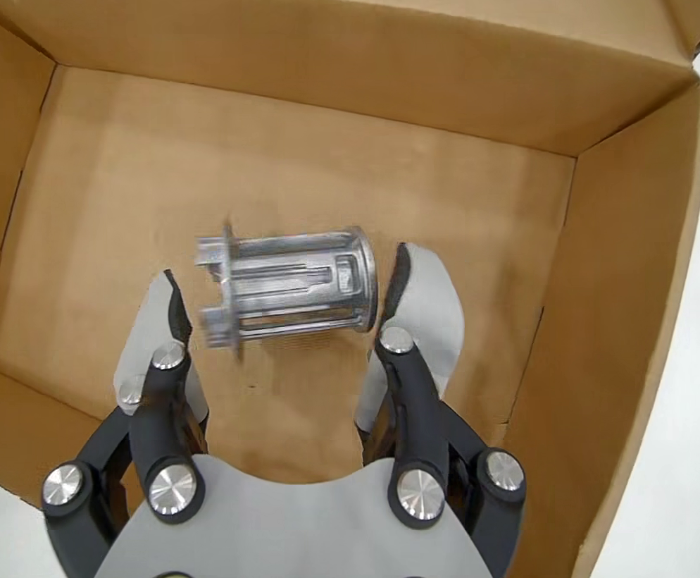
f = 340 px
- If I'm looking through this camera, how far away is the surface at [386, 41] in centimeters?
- 12.8 cm
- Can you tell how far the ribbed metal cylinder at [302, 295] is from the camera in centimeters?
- 12.0 cm
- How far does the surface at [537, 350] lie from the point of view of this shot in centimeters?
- 17.1 cm
